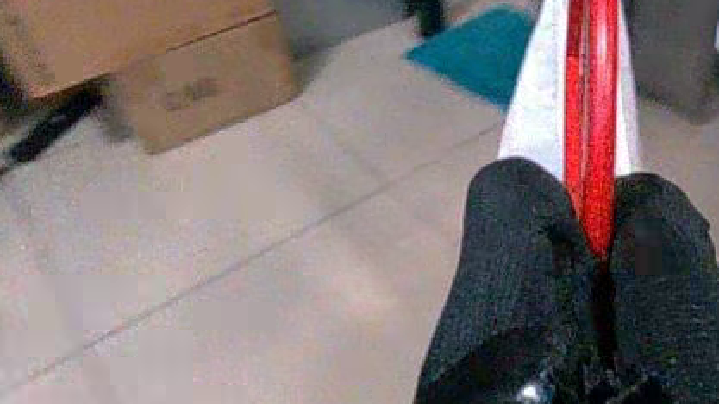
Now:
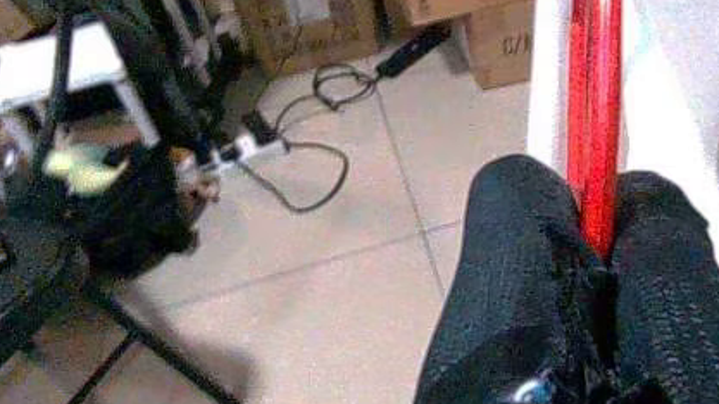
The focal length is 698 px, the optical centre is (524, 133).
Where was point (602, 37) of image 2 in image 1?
moved
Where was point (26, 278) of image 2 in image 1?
out of view
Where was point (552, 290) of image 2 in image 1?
on the gripper
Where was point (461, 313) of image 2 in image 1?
on the gripper
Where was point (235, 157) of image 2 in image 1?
out of view
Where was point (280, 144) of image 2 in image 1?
out of view
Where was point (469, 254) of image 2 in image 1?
on the gripper
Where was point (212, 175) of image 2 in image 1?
out of view
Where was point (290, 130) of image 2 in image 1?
out of view
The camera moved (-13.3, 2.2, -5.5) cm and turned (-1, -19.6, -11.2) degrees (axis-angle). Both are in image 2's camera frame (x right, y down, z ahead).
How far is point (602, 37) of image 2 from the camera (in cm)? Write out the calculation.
Same point in image 1: it moved, so can't triangulate
Depth by eye ≈ 8.8 cm
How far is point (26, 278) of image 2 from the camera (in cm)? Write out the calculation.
Same point in image 1: out of view, so can't triangulate
Depth by eye ≈ 78.2 cm
